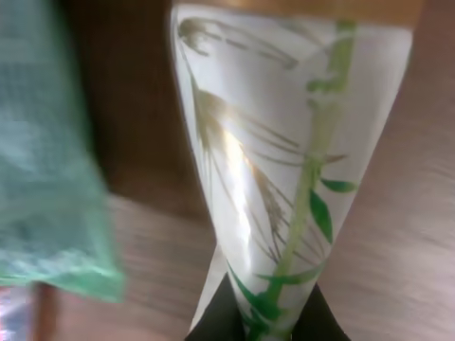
How far must the end effector move forward until its tips are level with the teal packet?
Something like 0.9 cm.
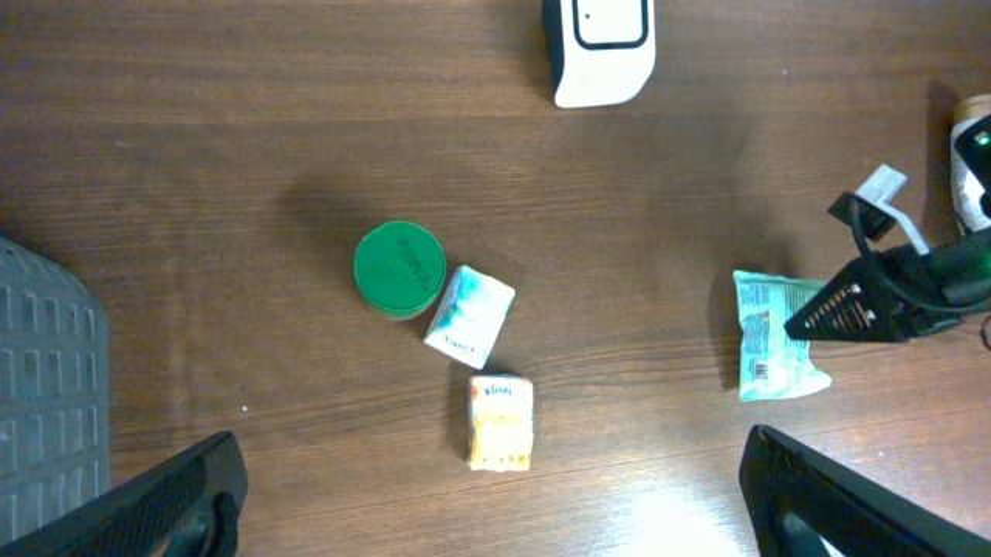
How far must the end effector move forward until its tips are level with the green lid?
Something like 26.0 cm.
